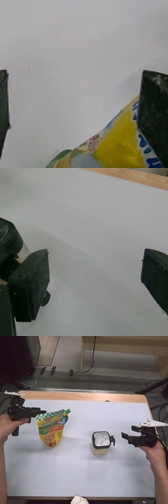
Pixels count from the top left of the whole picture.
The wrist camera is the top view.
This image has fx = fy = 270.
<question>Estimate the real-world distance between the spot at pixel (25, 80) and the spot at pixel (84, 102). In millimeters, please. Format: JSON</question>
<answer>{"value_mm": 70}</answer>
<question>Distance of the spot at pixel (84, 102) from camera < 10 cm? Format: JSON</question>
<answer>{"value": false}</answer>
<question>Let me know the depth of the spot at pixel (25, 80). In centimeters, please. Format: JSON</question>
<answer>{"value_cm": 27.0}</answer>
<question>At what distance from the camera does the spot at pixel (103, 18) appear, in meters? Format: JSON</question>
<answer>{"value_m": 0.404}</answer>
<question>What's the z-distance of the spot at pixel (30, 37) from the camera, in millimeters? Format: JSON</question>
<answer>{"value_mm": 306}</answer>
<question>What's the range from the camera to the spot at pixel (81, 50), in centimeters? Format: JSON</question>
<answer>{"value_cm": 34.1}</answer>
